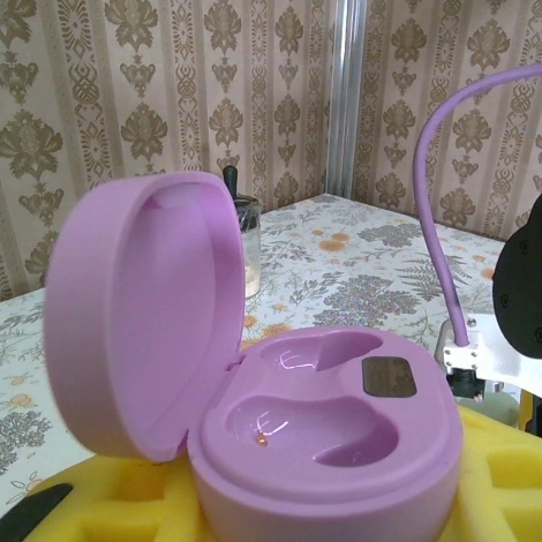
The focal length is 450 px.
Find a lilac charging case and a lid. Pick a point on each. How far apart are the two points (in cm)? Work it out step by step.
Lilac charging case: pixel (321, 433), depth ≈ 6.8 cm
Lid: pixel (147, 277), depth ≈ 7.4 cm
Difference across the image ≈ 3.7 cm
Depth difference = 7.4 − 6.8 = 0.6 cm
Distance = √(difference across the image² + depth difference²) = √(3.7² + 0.6²) = 3.7 cm
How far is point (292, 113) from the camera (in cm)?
80.4
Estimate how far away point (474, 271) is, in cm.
63.0
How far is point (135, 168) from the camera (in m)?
0.593
